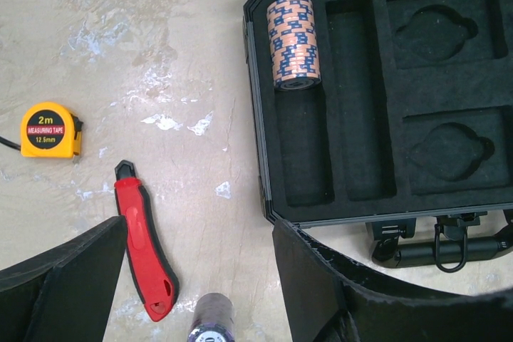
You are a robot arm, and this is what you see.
1. Left of the end effector or right of it, where's the red-handled knife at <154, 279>? Reply in plain English.
In the photo, the red-handled knife is found to the left of the gripper.
2. In this image, is the yellow tape measure at <50, 127> less than 19 inches from the tips of the fingers?
Yes
3. how far do the fingers have to go forward to get to the red-handled knife
Reply in plain English.
Along where the gripper points, the separation between its tips and the red-handled knife is 1.6 inches.
